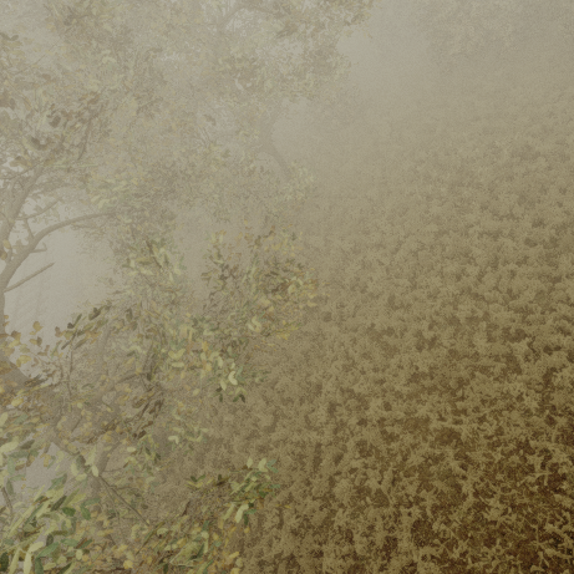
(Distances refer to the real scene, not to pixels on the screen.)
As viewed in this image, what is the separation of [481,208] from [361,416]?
28.7 ft

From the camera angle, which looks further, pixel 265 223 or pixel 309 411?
pixel 265 223

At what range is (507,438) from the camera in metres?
9.77

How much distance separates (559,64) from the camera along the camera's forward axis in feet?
53.9

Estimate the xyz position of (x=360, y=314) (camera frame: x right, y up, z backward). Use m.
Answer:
(2.61, -0.89, -13.80)

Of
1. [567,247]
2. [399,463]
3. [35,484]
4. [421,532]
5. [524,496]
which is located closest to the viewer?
[524,496]

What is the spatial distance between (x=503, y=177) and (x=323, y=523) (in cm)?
1307

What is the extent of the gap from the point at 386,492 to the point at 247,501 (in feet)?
16.9

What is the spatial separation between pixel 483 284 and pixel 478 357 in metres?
2.55

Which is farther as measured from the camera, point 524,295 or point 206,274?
point 524,295

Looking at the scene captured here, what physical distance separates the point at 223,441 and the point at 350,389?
14.2 feet

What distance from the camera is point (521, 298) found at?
37.0ft

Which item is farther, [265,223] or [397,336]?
[265,223]

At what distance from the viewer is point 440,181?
15840 mm

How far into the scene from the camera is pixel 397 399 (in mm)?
11665

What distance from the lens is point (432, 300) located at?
12834 millimetres

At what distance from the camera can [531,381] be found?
9986 millimetres

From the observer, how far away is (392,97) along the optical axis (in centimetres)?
2107

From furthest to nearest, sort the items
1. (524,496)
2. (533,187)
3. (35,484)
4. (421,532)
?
(35,484) > (533,187) > (421,532) > (524,496)

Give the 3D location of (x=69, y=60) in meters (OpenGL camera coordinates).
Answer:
(-4.40, 4.64, -8.00)

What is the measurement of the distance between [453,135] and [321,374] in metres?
11.9

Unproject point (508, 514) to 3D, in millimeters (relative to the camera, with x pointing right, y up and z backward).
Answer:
(4943, -4980, -9042)

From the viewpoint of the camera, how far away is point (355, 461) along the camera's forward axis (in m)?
11.2
